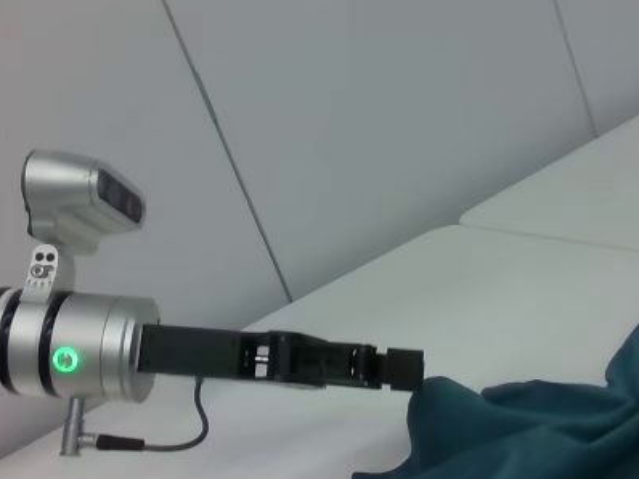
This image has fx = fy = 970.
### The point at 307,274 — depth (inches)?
38.9

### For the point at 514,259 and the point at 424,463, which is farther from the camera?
point at 514,259

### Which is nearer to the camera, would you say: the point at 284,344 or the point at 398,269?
point at 284,344

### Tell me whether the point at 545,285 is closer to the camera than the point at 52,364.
no

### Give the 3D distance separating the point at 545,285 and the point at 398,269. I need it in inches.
7.6

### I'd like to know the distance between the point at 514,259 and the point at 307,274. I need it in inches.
10.0

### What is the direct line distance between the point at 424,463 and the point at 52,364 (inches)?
8.0

